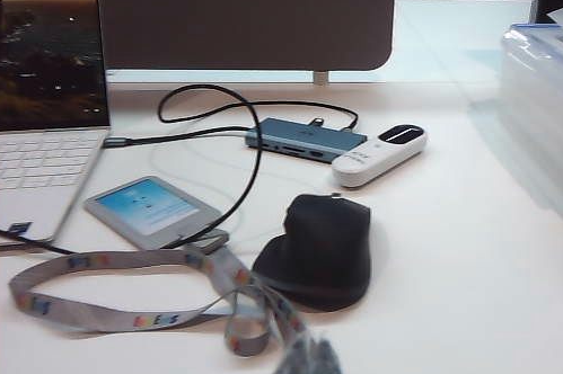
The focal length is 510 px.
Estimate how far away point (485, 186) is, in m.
0.488
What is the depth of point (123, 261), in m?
0.366
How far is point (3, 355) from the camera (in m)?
0.294
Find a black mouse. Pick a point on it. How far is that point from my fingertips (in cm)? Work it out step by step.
Where the fingertips would meet: at (308, 348), depth ≈ 9.6 cm
Black mouse: at (316, 250), depth ≈ 34.1 cm
Forward = object depth − fingertip depth = 34.1 − 9.6 = 24.5 cm
Right of the fingertips ≈ -1.8 cm
Down from the fingertips ≈ 3.0 cm
Distance = √(forward² + right² + down²) = √(24.5² + (-1.8)² + 3.0²) = 24.7 cm
